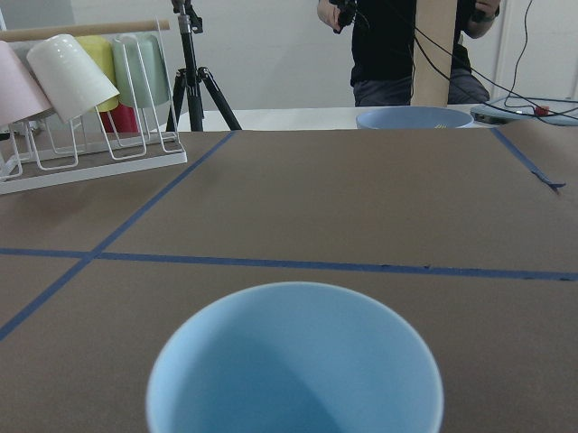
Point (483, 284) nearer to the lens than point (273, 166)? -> yes
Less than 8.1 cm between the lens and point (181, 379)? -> no
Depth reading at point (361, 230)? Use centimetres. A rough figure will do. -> around 36 cm
